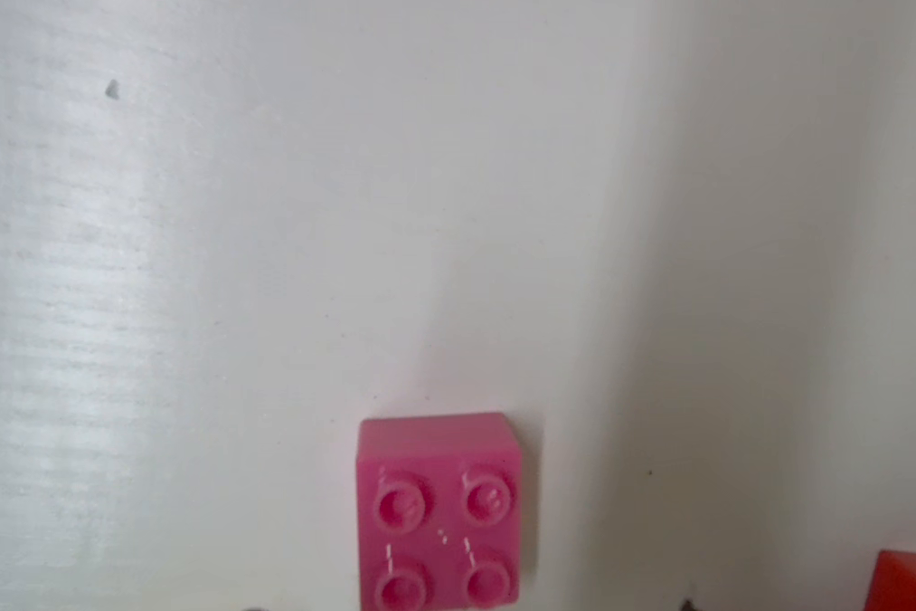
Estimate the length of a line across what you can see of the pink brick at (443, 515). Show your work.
Real size ≈ 3.1 cm
Edge pixels: (357, 518), (523, 513)
Apparent size = √((523 - 357)² + (518 - 513)²) = 166 px
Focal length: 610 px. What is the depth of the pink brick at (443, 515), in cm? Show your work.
Depth = focal length × real size / apparent size = 610 × 3.1 / 166 = 11.4 cm
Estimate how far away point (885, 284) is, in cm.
14.6
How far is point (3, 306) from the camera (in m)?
0.114
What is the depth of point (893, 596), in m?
0.150
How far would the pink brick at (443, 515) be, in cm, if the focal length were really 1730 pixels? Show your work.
Depth = focal length × real size / apparent size = 1730 × 3.1 / 166 = 32.3 cm
